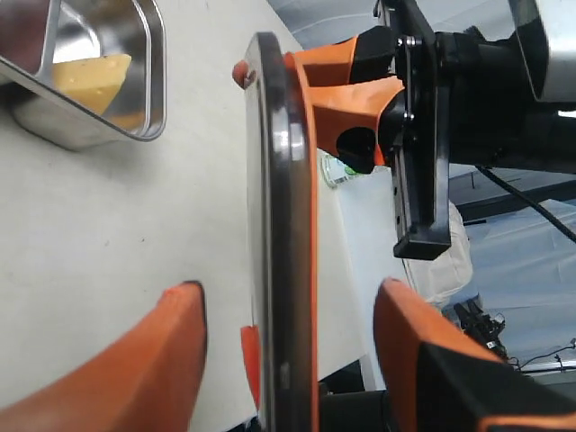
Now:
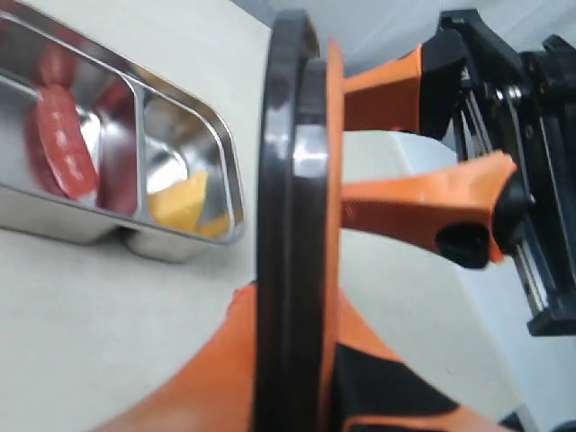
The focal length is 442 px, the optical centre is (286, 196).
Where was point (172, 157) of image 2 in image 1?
[86, 33]
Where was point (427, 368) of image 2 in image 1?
hidden
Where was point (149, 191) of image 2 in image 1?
[55, 59]
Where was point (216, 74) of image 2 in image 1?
out of view
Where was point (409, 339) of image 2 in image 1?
hidden
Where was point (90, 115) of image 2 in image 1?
out of view
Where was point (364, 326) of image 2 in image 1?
moved
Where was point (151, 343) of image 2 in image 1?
[26, 228]
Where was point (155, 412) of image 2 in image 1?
on the gripper
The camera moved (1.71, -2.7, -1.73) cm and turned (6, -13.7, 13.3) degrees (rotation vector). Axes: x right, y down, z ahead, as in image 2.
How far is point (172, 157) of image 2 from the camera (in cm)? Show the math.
Same point in image 1: (86, 33)
Lens distortion: small
Corrected for the turn = (86, 33) rotated by (-6, 13.7, -13.3) degrees = (183, 127)
Parallax in y = 127 - 157 = -30 px
Pixels from centre = 127 - 196 = -69 px
Depth = (focal length · move down - pixels from centre · move ahead) / parallax = (442 · (-2.7) - (-69) · (-1.73)) / (-30) = (-1193.4 - 119.37) / (-30) = -1312.77 / (-30) = 43.8 cm
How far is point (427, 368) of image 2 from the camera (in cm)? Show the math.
Same point in image 1: hidden, so can't triangulate
Depth by eye ≈ 62.0 cm
